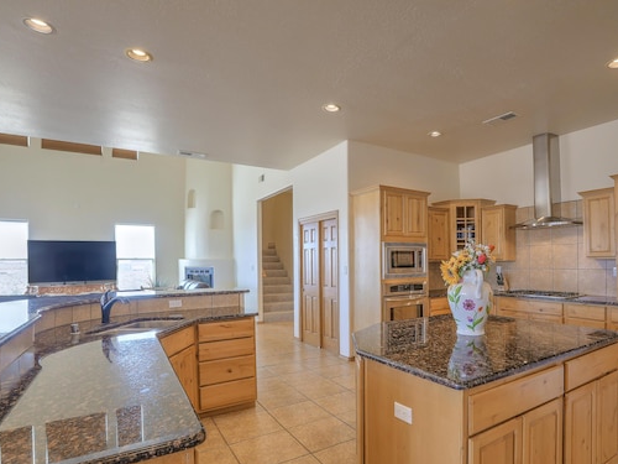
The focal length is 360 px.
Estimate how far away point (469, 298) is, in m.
2.17
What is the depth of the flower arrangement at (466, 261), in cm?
216.2
